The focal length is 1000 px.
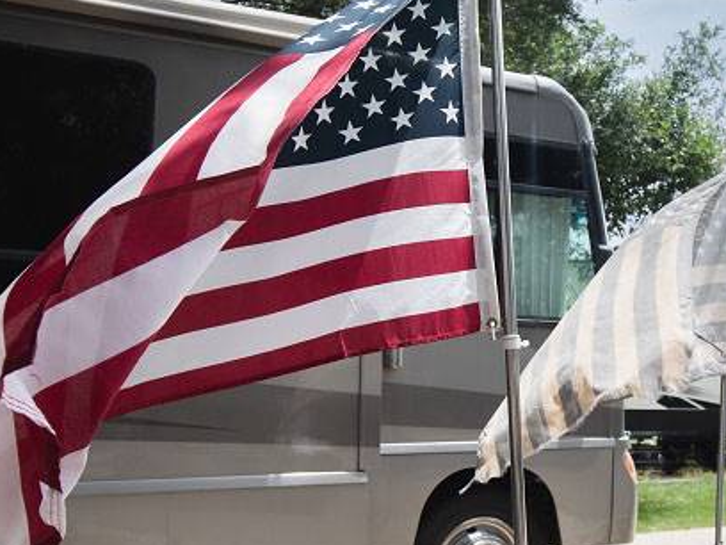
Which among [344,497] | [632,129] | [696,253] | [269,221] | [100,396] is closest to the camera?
[100,396]

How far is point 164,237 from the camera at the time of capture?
8.39 ft

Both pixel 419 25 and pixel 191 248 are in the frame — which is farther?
pixel 419 25

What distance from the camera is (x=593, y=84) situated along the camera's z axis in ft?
52.1

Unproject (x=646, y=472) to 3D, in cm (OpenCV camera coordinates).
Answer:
(477, 335, 1618)

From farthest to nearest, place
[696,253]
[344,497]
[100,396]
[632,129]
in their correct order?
[632,129], [344,497], [696,253], [100,396]

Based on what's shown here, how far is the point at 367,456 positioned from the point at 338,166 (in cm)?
260

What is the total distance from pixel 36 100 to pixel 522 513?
3.06m

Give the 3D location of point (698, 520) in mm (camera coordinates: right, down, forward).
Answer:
(3804, 2807, 10876)

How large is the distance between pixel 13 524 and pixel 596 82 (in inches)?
588

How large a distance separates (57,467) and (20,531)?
157 mm

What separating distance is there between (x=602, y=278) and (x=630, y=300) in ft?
0.72

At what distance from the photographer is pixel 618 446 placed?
6.08 m

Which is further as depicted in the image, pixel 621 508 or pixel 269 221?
pixel 621 508

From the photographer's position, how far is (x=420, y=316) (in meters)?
2.78

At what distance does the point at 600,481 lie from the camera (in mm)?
6024

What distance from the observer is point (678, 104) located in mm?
17541

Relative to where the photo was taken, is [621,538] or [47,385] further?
[621,538]

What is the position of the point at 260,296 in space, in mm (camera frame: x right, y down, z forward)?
(-274, 67, 2808)

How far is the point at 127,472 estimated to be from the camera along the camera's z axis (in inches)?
181

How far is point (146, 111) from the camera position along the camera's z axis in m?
4.89

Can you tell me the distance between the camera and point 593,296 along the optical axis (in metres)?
3.98

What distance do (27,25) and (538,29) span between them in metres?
8.04
